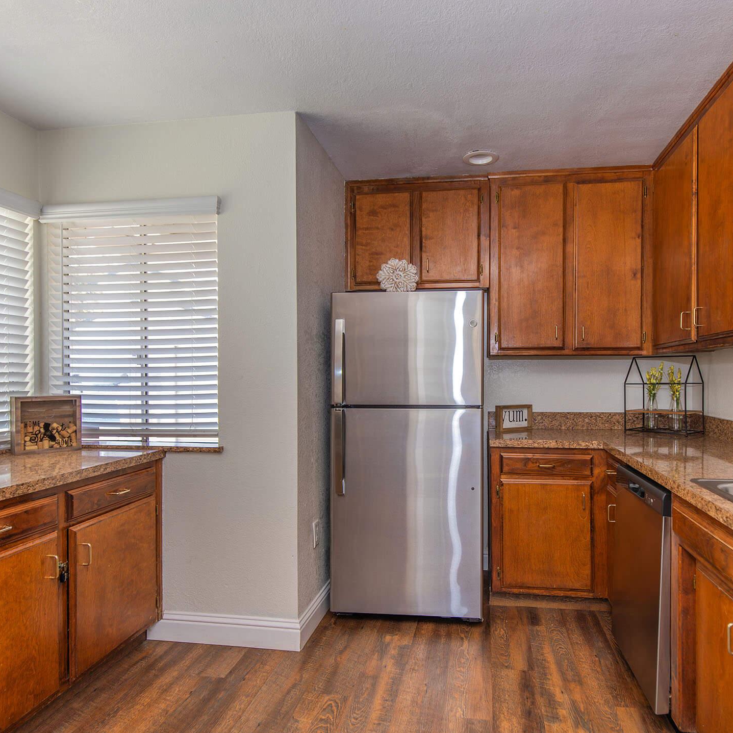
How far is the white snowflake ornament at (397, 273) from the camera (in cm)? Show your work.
Endpoints: (376, 275), (418, 275)
Actual span ≈ 23.0 cm
Span in pixels = 418 - 376 = 42 px
Focal length ≈ 570 px
Distance = focal length × actual span / span in pixels = 570 × 23.0 / 42 = 312.1 cm
